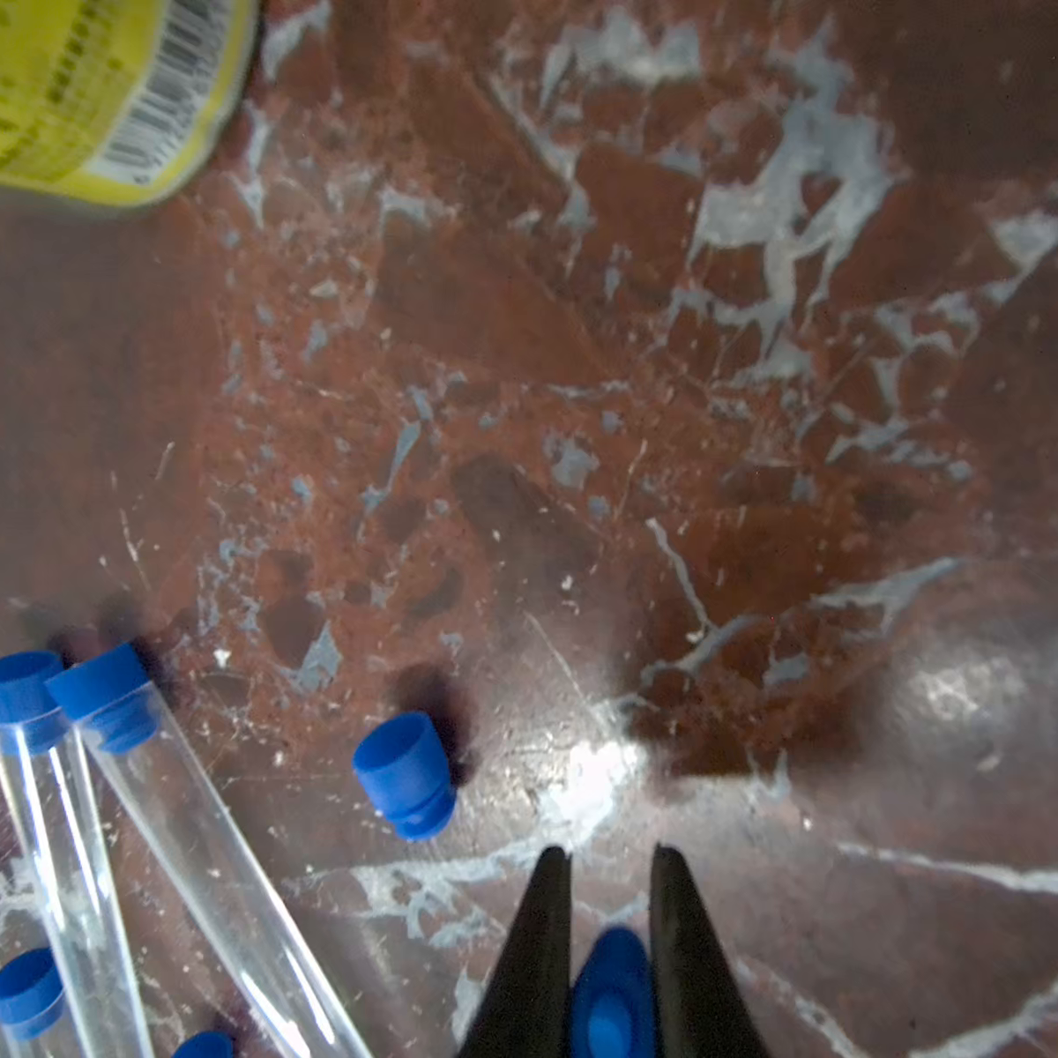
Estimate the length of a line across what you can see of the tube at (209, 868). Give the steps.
Actual size ≈ 2.2 cm
Edges: (176, 888), (247, 845)
Size in the image = sqrt((247 - 176)^2 + (888 - 845)^2) = 83 px
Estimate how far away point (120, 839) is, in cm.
16.0
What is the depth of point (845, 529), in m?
0.090
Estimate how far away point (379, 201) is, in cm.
9.5
